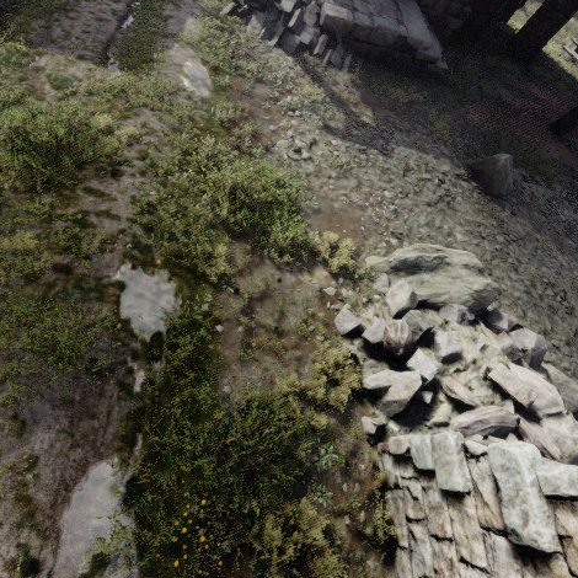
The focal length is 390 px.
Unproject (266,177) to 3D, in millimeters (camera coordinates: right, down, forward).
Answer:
(-425, -2069, 7025)

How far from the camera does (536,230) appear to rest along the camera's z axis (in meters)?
10.00

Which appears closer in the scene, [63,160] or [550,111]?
[63,160]

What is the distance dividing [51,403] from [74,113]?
517cm

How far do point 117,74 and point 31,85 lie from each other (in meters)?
1.65

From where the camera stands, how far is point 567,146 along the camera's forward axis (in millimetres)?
13090

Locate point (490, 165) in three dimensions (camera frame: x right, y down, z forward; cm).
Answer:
(496, -310, 966)

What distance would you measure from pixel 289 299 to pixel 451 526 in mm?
3511

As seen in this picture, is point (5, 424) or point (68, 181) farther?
point (68, 181)

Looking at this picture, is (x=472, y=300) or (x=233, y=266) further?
(x=472, y=300)

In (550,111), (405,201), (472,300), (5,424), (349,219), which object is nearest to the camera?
(5,424)

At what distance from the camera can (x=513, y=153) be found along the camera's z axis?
11.6 metres

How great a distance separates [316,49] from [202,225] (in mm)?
7199

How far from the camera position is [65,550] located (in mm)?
4093

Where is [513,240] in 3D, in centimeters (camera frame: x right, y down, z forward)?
(525, -120, 939)

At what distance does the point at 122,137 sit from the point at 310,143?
4031mm

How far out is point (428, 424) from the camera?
19.8 feet

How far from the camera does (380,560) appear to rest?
5.09m

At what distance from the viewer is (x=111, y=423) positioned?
4.72 metres

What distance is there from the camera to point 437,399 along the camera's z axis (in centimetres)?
615

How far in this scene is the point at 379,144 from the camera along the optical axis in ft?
31.1

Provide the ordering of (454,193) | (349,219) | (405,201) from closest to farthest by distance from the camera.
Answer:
(349,219)
(405,201)
(454,193)

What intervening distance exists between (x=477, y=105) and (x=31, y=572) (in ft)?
47.9
